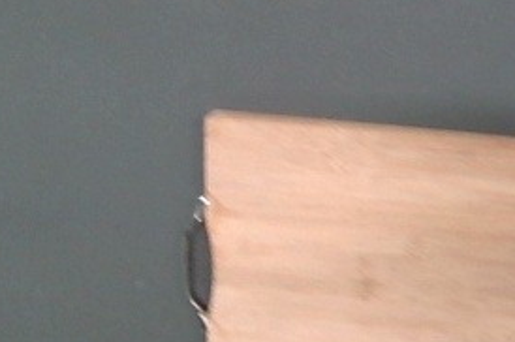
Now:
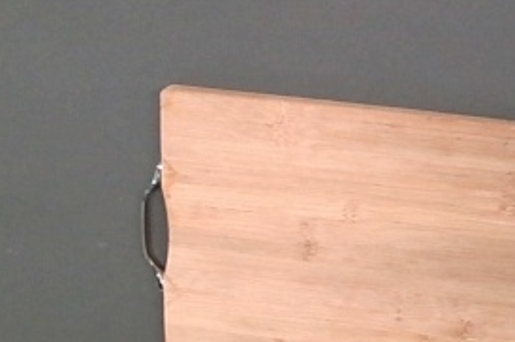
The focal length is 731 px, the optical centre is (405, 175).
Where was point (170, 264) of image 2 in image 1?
[214, 304]
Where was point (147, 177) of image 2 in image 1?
[188, 209]
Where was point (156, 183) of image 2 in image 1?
[200, 218]
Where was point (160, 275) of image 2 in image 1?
[204, 316]
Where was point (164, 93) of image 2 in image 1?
[208, 119]
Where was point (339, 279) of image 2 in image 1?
[401, 319]
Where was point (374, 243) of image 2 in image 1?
[441, 280]
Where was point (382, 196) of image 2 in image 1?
[450, 229]
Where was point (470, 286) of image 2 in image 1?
out of view
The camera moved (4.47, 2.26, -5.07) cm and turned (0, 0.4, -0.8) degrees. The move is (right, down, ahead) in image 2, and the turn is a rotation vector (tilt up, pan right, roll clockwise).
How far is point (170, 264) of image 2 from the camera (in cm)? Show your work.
Match in image 1: (214, 304)
Lens distortion: small
Without the rotation = (214, 304) rotated by (0, -0.4, 0.8) degrees = (207, 302)
Disparity in y = 302 - 264 = 38 px
Pixels from centre = 302 - 175 = 127 px
Depth = (focal length * move down - pixels from centre * move ahead) / disparity = (731 * 2.26 - 127 * (-5.07)) / 38 = (1652.06 - (-643.89)) / 38 = 2295.95 / 38 = 60.4 cm
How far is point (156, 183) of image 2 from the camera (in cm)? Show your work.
Match in image 1: (200, 218)
Lens distortion: small
Without the rotation = (200, 218) rotated by (0, -0.4, 0.8) degrees = (194, 215)
Disparity in x = 194 - 156 = 38 px
Pixels from centre = 194 - 405 = -211 px
Depth = (focal length * move right - pixels from centre * move ahead) / disparity = (731 * 4.47 - (-211) * (-5.07)) / 38 = (3267.57 - 1069.77) / 38 = 2197.8 / 38 = 57.8 cm
